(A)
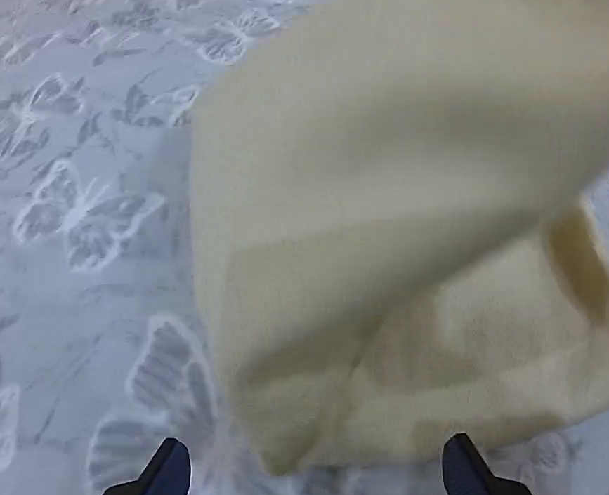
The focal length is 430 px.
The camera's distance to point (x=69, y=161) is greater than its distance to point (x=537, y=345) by 3.3 inches.
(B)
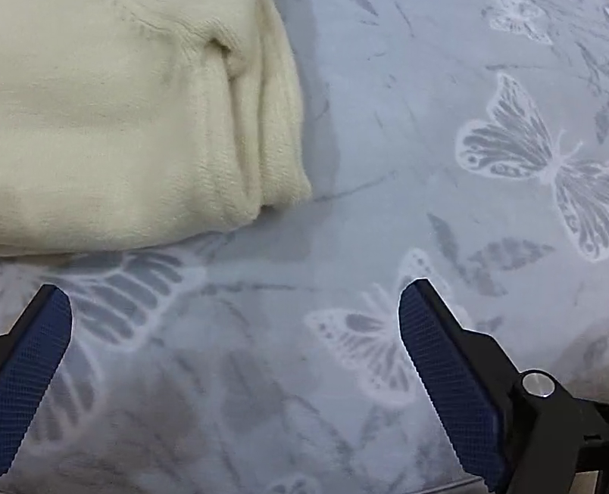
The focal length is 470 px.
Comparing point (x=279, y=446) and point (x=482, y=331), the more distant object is point (x=482, y=331).
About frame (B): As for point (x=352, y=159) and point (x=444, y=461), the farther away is point (x=352, y=159).
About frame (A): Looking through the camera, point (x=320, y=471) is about 7.9 inches away.
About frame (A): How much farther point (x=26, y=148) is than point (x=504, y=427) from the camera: 4.8 inches.
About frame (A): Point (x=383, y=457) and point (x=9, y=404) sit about 8.6 inches from each other.
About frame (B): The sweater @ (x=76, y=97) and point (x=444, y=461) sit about 8.9 inches from each other.
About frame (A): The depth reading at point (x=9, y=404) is 7.9 inches.
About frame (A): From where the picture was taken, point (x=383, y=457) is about 8.0 inches away.
